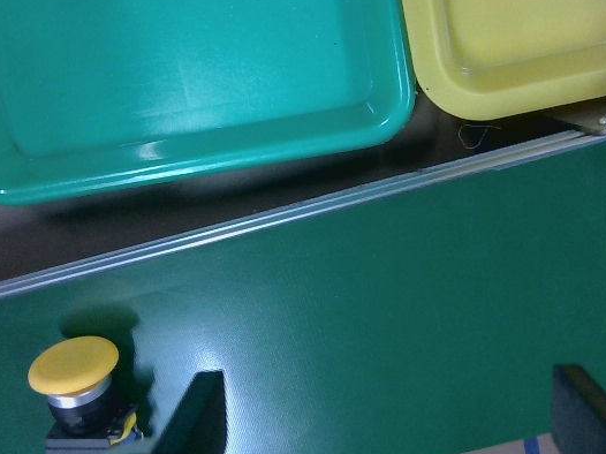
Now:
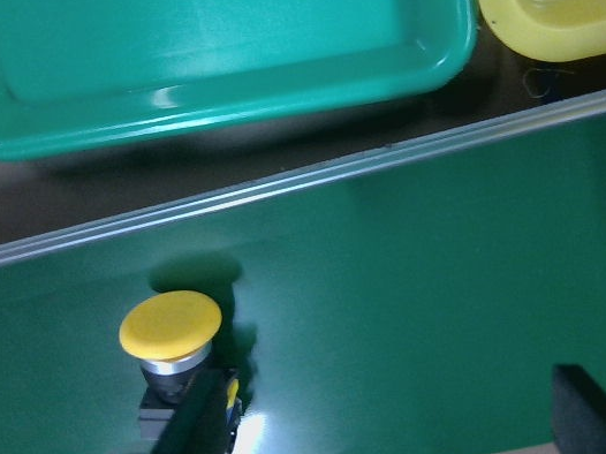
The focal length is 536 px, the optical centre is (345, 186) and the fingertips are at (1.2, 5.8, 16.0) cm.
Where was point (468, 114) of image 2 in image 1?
[414, 162]
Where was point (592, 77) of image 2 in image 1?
[513, 132]
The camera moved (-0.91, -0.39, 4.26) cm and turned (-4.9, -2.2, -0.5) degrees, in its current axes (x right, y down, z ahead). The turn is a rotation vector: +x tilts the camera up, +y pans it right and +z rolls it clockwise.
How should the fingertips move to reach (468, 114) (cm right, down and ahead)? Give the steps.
In image 1: (414, 162)
Lens distortion: small
With the camera's turn undone = (414, 162) rotated by (4.9, 2.2, 0.5) degrees = (436, 116)
Shift in x = 436 − 468 = -32 px
Pixels from centre = 436 − 345 = 91 px
Depth = (focal length × move right − pixels from centre × move ahead) / shift = (536 × (-0.91) − 91 × 4.26) / (-32) = (-487.76 − 387.66) / (-32) = -875.42 / (-32) = 27.4 cm
Right of the camera = (x − centre x) × depth / focal length = (468 − 345) × 27.4 / 536 = 6.3 cm
Down from the camera = (y − centre y) × depth / focal length = (114 − 186) × 27.4 / 536 = -3.7 cm
Offset = (right, down, depth) − fingertips = (6.3, -3.7, 27.4) − (1.2, 5.8, 16.0) = (5.1, -9.5, 11.4) cm
Between the fingers? no
